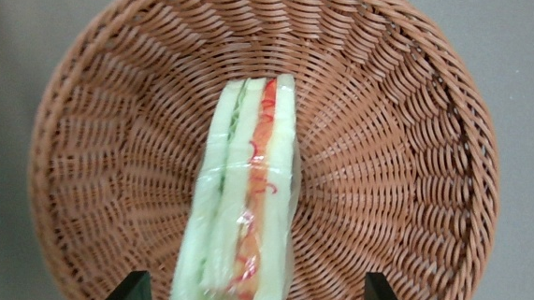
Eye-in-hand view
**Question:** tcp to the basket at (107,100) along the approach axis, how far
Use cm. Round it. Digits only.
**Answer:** 10

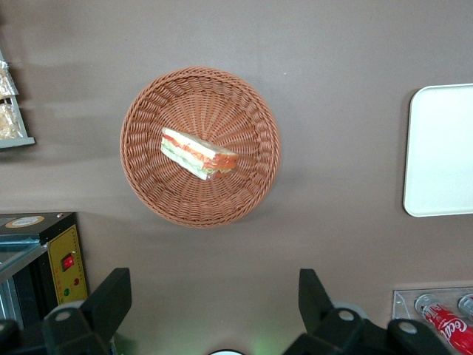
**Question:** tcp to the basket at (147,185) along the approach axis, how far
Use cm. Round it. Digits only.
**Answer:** 40

